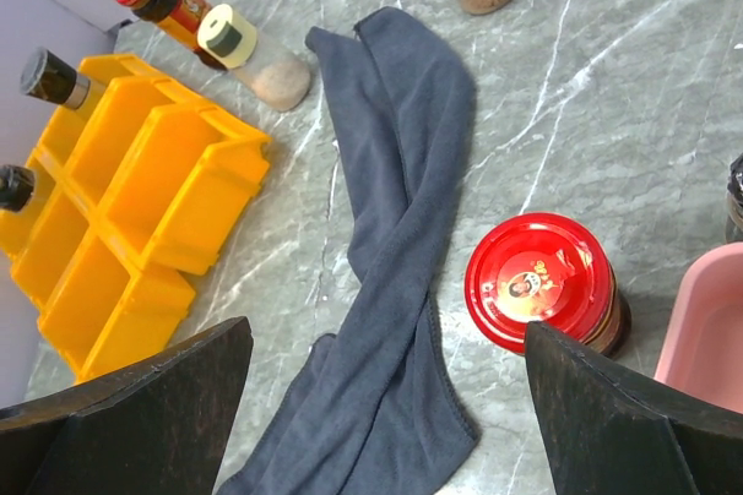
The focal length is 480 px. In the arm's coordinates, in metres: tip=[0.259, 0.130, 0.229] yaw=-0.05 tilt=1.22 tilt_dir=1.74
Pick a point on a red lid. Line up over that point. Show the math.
Red lid: at (541, 267)
Going straight down, the gripper lands at: (558, 377)
Error right in the image ≈ 0.028 m (measured parallel to the ground, though from here the point appears left of the landing spot)
Error up in the image ≈ 0.038 m
Image right, in the arm's axes = (cos(yaw), sin(yaw)) = (cos(-0.05), sin(-0.05)) = (0.999, -0.050)
Image up, in the arm's axes = (-sin(yaw), cos(yaw)) = (0.050, 0.999)
Move = error right · image right + error up · image up = 0.028 · (0.999, -0.050) + 0.038 · (0.050, 0.999) = (0.030, 0.037) m
Goal = tip + move = (0.259, 0.130) + (0.030, 0.037) = (0.289, 0.167) m
Length of the move = √(0.030² + 0.037²) = 0.048 m
Lined up before moving (within 0.02 m)? 0.048 ≥ 0.02, so no
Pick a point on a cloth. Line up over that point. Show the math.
Cloth: at (369, 433)
Going straight down, the gripper lands at: (558, 377)
Error right in the image ≈ -0.146 m
Error up in the image ≈ -0.038 m
Image right, in the arm's axes = (cos(yaw), sin(yaw)) = (cos(-0.05), sin(-0.05)) = (0.999, -0.050)
Image up, in the arm's axes = (-sin(yaw), cos(yaw)) = (0.050, 0.999)
Move = error right · image right + error up · image up = -0.146 · (0.999, -0.050) + (-0.038) · (0.050, 0.999) = (-0.148, -0.031) m
Goal = tip + move = (0.259, 0.130) + (-0.148, -0.031) = (0.111, 0.099) m
Length of the move = √((-0.148)² + (-0.031)²) = 0.151 m
Lined up before moving (within 0.02 m)? 0.151 ≥ 0.02, so no
